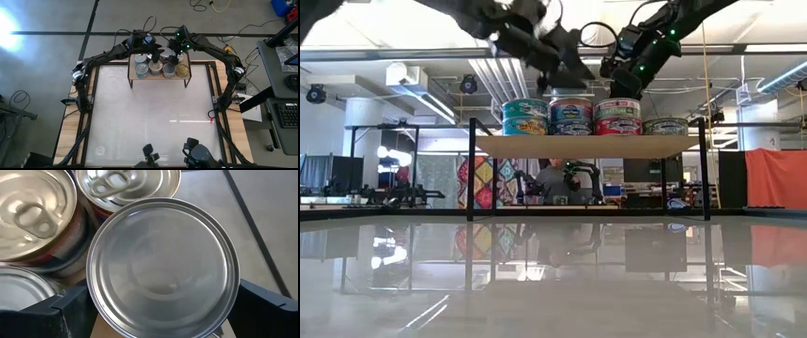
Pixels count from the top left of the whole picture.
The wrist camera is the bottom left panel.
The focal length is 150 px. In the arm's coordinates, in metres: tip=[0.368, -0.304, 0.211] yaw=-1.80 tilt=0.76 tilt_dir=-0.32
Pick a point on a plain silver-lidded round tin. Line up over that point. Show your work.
Plain silver-lidded round tin: at (162, 265)
Going straight down, the gripper lands at: (163, 280)
Error right in the picture ≈ -0.006 m
Error up in the picture ≈ 0.002 m
Picture right, in the arm's axes = (cos(yaw), sin(yaw)) = (cos(-1.80), sin(-1.80)) = (-0.227, -0.974)
Picture up, in the arm's axes = (-sin(yaw), cos(yaw)) = (0.974, -0.227)
Move = error right * picture right + error up * picture up = -0.006 * (-0.227, -0.974) + 0.002 * (0.974, -0.227) = (0.003, 0.005) m
Target = tip + move = (0.368, -0.304) + (0.003, 0.005) = (0.371, -0.299) m
Distance to move = sqrt(0.003^2 + 0.005^2) = 0.006 m
Lined up before the move (within 0.02 m)? 0.006 < 0.02, so yes
